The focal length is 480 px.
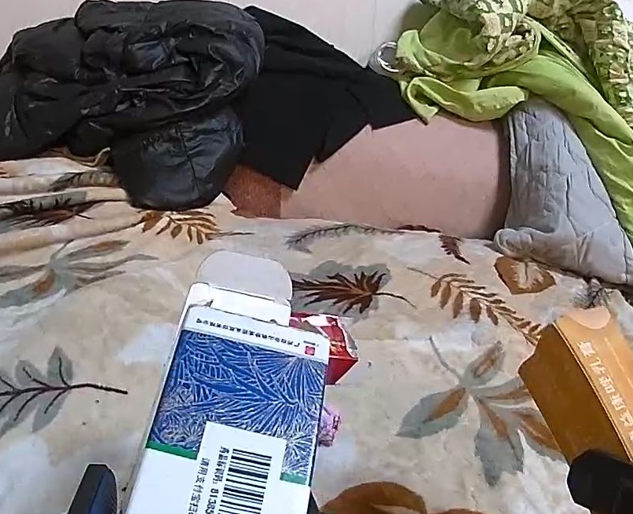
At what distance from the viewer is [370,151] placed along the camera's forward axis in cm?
72.3

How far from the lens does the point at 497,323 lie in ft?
1.416

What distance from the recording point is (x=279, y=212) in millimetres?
695

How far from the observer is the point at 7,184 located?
509 mm

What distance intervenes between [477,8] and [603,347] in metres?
0.756

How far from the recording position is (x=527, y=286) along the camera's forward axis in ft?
1.974

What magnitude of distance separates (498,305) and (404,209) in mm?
290

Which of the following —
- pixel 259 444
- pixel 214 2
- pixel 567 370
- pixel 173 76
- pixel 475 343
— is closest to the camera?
pixel 259 444

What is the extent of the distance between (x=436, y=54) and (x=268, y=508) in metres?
0.849

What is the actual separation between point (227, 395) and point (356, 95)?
71.0 centimetres

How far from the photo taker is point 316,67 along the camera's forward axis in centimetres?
74.7

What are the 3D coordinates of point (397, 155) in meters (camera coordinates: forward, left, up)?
(0.738, -0.130, 0.159)

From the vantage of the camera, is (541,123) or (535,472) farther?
(541,123)

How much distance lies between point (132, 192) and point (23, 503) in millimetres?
452

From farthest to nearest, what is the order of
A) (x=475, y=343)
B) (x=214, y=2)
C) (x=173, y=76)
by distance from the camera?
1. (x=214, y=2)
2. (x=173, y=76)
3. (x=475, y=343)

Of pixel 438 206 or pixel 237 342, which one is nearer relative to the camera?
pixel 237 342

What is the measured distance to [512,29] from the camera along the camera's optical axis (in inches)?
29.62

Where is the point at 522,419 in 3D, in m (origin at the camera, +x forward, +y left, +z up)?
(0.321, -0.158, -0.109)

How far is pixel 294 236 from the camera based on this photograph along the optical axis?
1.920ft

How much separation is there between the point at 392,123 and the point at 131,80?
1.287ft

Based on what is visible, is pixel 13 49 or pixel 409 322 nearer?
pixel 409 322

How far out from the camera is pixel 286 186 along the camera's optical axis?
692mm

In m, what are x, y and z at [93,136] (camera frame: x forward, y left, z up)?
(0.570, 0.278, 0.168)
